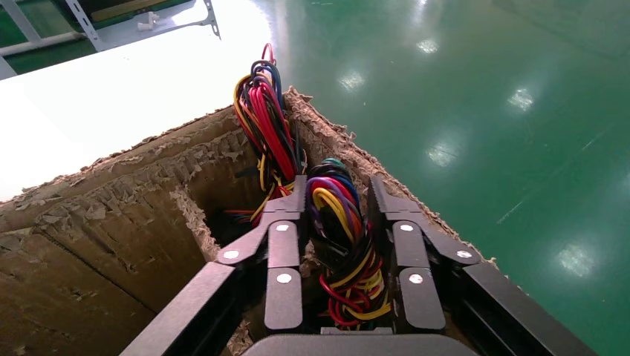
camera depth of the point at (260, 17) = 201.7 centimetres
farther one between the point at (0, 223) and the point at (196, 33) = the point at (196, 33)
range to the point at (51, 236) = 17.8 centimetres
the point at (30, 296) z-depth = 19.0 centimetres
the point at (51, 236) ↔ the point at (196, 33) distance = 76.4 centimetres
